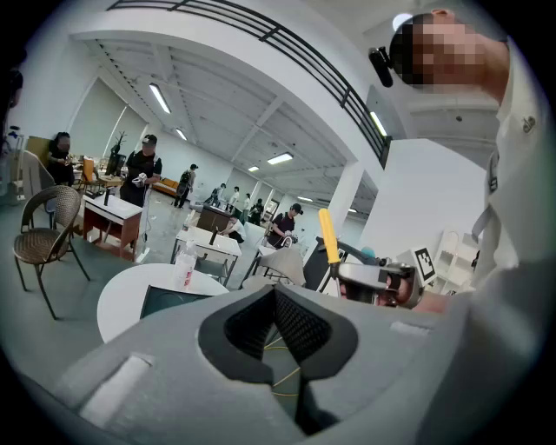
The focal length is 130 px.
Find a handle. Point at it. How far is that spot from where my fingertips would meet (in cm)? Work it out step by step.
Where the fingertips would meet: pixel (284, 280), depth: about 11.0 cm
Handle: pixel (331, 243), depth: about 19.6 cm
Ahead = object depth - fingertip depth = 19.6 - 11.0 = 8.6 cm
Right of the fingertips: about 8.1 cm
Down from the fingertips: about -1.6 cm
Distance = sqrt(ahead^2 + right^2 + down^2) = sqrt(8.6^2 + 8.1^2 + (-1.6)^2) = 11.9 cm
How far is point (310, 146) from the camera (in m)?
2.59
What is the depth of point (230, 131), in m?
3.13
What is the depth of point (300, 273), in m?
1.22
